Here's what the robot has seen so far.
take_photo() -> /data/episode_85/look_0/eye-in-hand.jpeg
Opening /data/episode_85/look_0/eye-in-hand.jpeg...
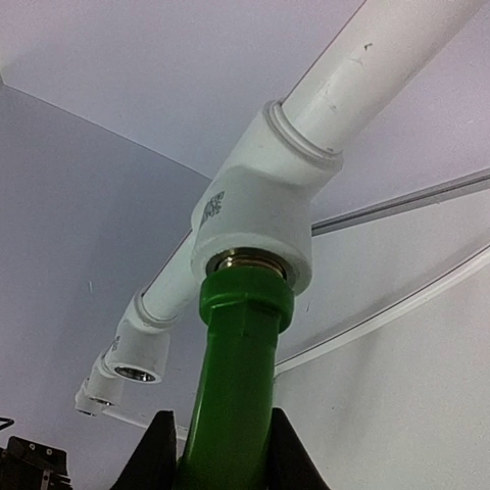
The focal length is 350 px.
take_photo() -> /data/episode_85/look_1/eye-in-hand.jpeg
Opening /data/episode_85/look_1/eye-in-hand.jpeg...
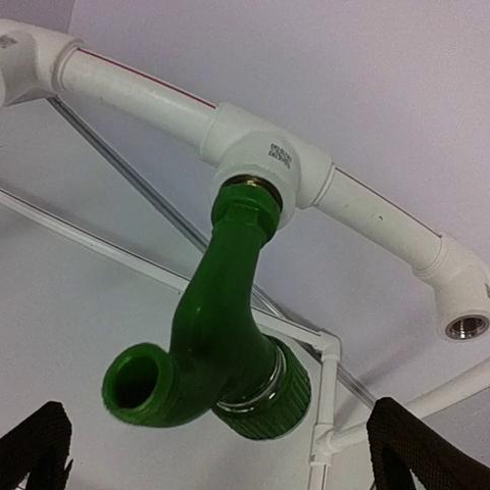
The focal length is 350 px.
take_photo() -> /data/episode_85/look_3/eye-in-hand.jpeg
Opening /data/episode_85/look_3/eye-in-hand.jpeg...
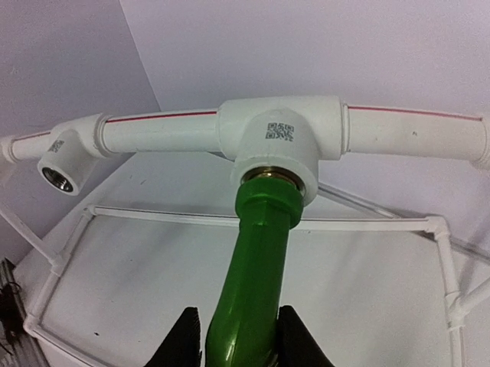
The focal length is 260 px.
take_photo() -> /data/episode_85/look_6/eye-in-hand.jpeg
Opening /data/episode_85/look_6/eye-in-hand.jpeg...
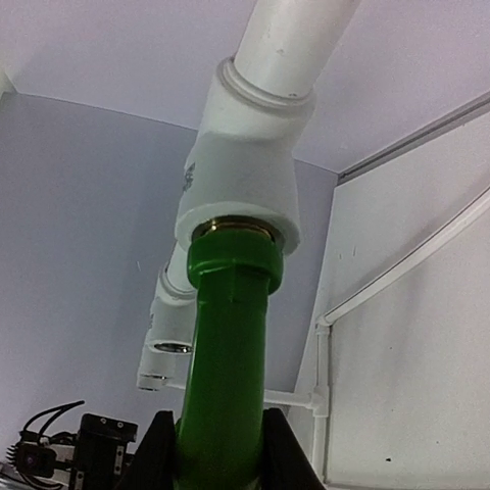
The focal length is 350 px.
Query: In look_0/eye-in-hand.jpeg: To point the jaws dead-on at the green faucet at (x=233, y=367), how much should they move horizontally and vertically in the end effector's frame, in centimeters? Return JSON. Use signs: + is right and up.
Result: {"right_cm": 0.1, "up_cm": 2.6}
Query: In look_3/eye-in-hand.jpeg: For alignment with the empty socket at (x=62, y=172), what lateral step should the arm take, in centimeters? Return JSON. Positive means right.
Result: {"right_cm": -11.7}
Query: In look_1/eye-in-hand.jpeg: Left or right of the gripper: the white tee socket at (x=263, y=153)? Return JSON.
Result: {"answer": "right"}
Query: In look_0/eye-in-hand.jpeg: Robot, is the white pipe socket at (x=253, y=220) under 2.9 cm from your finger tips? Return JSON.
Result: {"answer": false}
